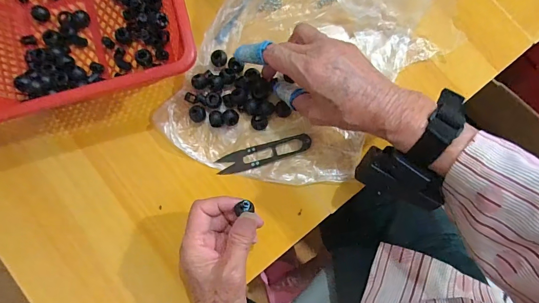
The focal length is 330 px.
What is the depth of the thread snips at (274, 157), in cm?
35.2
